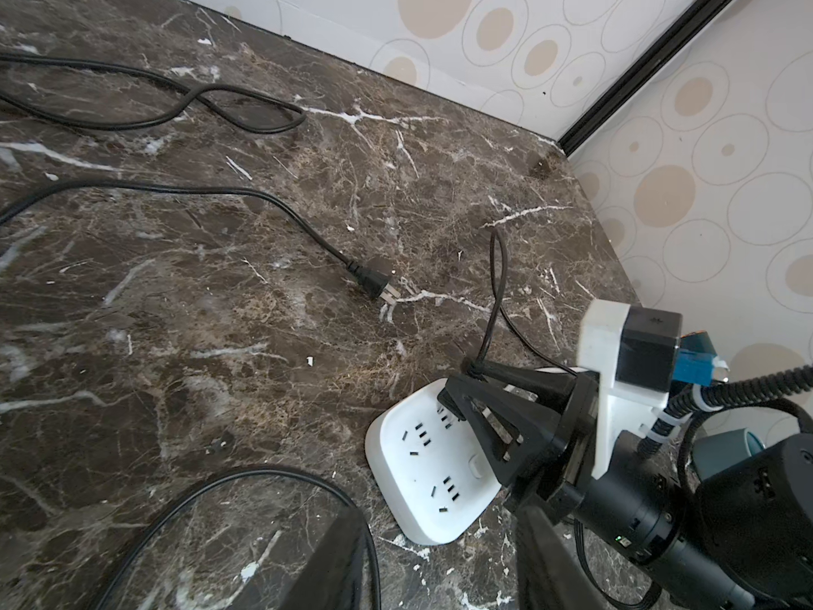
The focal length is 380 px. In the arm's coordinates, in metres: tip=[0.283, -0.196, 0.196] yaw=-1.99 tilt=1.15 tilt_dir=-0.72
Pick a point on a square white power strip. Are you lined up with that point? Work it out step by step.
Square white power strip: at (425, 455)
Going straight down, the gripper lands at: (265, 561)
Gap right in the picture ≈ 0.093 m
Gap up in the picture ≈ 0.064 m
Picture right, in the arm's axes = (cos(yaw), sin(yaw)) = (cos(-1.99), sin(-1.99)) = (-0.407, -0.913)
Picture up, in the arm's axes = (-sin(yaw), cos(yaw)) = (0.913, -0.407)
Move = gap right · picture right + gap up · picture up = 0.093 · (-0.407, -0.913) + 0.064 · (0.913, -0.407) = (0.021, -0.111) m
Goal = tip + move = (0.283, -0.196) + (0.021, -0.111) = (0.304, -0.307) m
Length of the move = √(0.021² + (-0.111)²) = 0.113 m
Lined up (within 0.02 m)? 0.113 ≥ 0.02, so no
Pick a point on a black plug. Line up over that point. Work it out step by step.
Black plug: at (372, 278)
Going straight down, the gripper lands at: (265, 561)
Gap right in the picture ≈ 0.037 m
Gap up in the picture ≈ 0.198 m
Picture right, in the arm's axes = (cos(yaw), sin(yaw)) = (cos(-1.99), sin(-1.99)) = (-0.407, -0.913)
Picture up, in the arm's axes = (-sin(yaw), cos(yaw)) = (0.913, -0.407)
Move = gap right · picture right + gap up · picture up = 0.037 · (-0.407, -0.913) + 0.198 · (0.913, -0.407) = (0.166, -0.114) m
Goal = tip + move = (0.283, -0.196) + (0.166, -0.114) = (0.449, -0.310) m
Length of the move = √(0.166² + (-0.114)²) = 0.201 m
Already lined up (within 0.02 m)? 0.201 ≥ 0.02, so no
